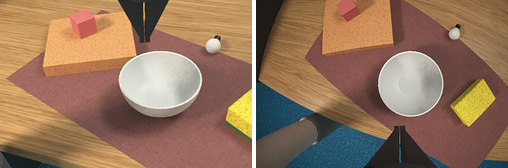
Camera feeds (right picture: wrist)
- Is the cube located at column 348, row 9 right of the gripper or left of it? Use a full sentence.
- The side of the gripper that the cube located at column 348, row 9 is on is the left.
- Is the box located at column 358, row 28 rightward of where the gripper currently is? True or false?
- False
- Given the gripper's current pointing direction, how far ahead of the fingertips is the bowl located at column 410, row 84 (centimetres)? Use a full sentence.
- The along-axis distance from the fingertips to the bowl located at column 410, row 84 works out to 19.2 centimetres.
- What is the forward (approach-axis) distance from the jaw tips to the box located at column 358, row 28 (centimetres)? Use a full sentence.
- The remaining forward travel before the fingers are even with the box located at column 358, row 28 is 19.9 centimetres.
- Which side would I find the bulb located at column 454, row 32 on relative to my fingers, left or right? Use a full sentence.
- To center on the bulb located at column 454, row 32, the arm must translate right.
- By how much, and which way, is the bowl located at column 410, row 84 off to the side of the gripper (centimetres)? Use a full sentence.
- To line the gripper up with the bowl located at column 410, row 84, it needs to move 2.9 centimetres right.
